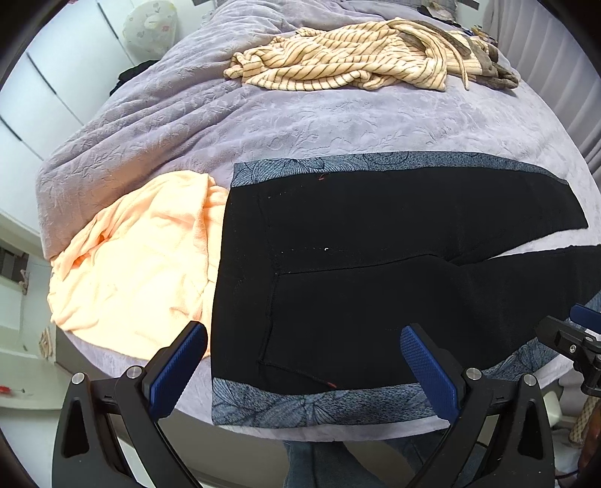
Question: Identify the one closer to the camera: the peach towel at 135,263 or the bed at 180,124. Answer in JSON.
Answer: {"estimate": "peach towel"}

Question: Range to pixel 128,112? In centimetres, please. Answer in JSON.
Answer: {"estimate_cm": 30.2}

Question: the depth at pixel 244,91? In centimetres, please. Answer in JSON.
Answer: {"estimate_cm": 41.5}

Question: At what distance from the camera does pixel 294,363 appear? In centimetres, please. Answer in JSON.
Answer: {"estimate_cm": 22.2}

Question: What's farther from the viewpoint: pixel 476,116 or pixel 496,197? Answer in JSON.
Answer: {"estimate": "pixel 476,116"}

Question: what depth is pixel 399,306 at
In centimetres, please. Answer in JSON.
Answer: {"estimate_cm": 22.4}

